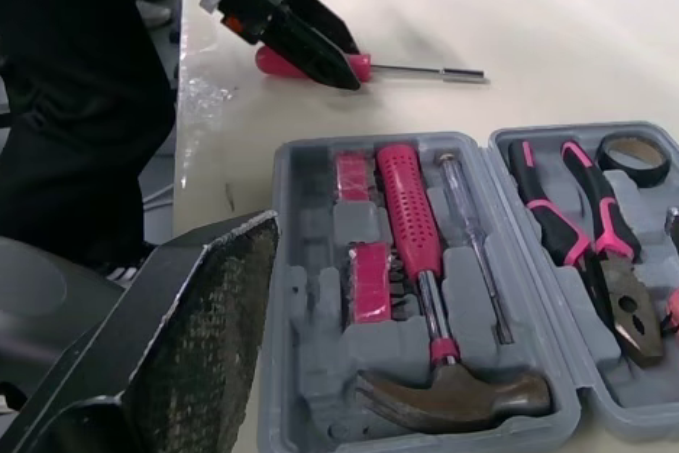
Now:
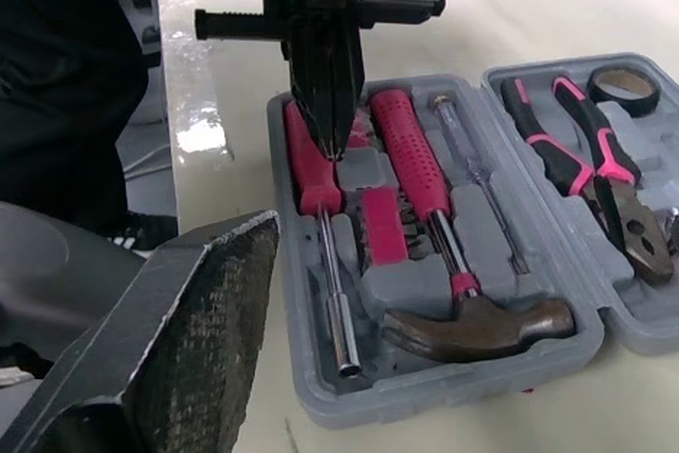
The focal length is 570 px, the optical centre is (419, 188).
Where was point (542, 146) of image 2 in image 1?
[541, 212]
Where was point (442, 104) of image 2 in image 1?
[447, 162]
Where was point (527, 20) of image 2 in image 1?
[539, 81]
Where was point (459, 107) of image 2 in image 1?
[464, 166]
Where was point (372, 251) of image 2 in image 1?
[356, 308]
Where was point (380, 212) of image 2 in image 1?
[368, 268]
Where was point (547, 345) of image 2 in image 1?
[520, 422]
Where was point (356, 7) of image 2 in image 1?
moved
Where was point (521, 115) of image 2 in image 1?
[525, 178]
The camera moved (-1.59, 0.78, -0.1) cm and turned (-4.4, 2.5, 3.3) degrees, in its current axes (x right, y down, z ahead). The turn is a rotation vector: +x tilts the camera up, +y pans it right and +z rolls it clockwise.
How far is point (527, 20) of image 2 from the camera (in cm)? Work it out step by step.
In image 1: (539, 81)
Lens distortion: small
Without the rotation = (539, 81) rotated by (4.4, -2.5, -3.3) degrees = (507, 30)
Shift in x = 507 - 527 = -20 px
Pixels from centre = 507 - 419 = 88 px
Depth = (focal length * move right - pixels from centre * move ahead) / shift = (570 * (-1.59) - 88 * (-0.1)) / (-20) = (-906.3 - (-8.8)) / (-20) = -897.5 / (-20) = 44.9 cm
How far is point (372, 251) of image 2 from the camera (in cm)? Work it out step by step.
In image 1: (356, 308)
Lens distortion: small
Without the rotation = (356, 308) rotated by (4.4, -2.5, -3.3) degrees = (337, 268)
Shift in x = 337 - 372 = -35 px
Pixels from centre = 337 - 419 = -82 px
Depth = (focal length * move right - pixels from centre * move ahead) / shift = (570 * (-1.59) - (-82) * (-0.1)) / (-35) = (-906.3 - 8.2) / (-35) = -914.5 / (-35) = 26.1 cm
